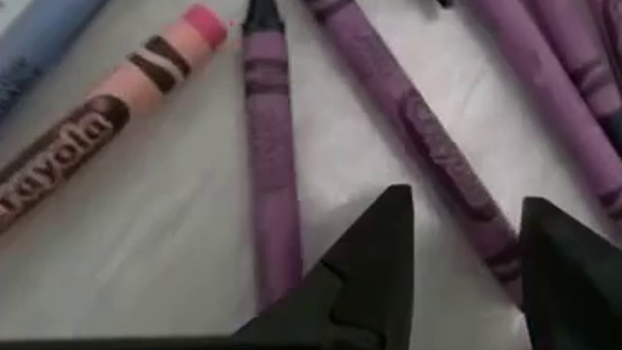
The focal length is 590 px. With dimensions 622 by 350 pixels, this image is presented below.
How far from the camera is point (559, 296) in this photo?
0.260ft

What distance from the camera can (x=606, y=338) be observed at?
66mm

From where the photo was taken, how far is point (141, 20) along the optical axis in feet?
0.365

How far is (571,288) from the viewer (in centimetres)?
7.5

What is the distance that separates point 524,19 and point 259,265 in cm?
7.2

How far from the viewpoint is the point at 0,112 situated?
0.102m

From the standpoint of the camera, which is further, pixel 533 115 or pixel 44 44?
pixel 533 115

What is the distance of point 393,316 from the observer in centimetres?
7.5

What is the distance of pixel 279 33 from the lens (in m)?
0.110

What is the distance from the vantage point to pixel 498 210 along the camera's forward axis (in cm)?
11.3

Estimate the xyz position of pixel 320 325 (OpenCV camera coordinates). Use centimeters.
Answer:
(0.1, 1.5, 6.2)

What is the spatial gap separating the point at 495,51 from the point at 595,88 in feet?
0.076

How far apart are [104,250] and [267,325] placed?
0.054 m

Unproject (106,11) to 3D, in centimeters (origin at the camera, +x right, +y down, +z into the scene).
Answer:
(-3.6, -2.9, 11.0)

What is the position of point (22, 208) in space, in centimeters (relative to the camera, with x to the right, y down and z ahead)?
(-4.4, 0.5, 10.0)

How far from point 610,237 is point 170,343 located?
0.367ft

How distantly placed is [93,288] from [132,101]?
3.2cm

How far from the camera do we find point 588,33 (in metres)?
0.120

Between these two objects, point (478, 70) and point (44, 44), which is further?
point (478, 70)

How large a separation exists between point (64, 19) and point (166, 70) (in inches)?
0.71
